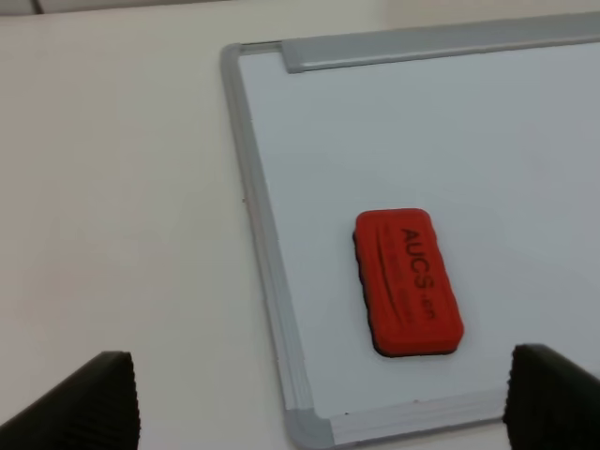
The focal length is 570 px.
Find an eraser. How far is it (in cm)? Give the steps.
Location: (408, 280)
Endpoints: (363, 291), (447, 274)
Size in the image = √((447 - 363)² + (291 - 274)²) = 86 px
True size ≈ 6.0 cm
Depth = focal length · true size / size in the image = 570 · 6.0 / 86 = 39.8 cm
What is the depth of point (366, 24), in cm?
61.5
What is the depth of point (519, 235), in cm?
44.3
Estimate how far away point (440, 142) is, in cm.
50.6
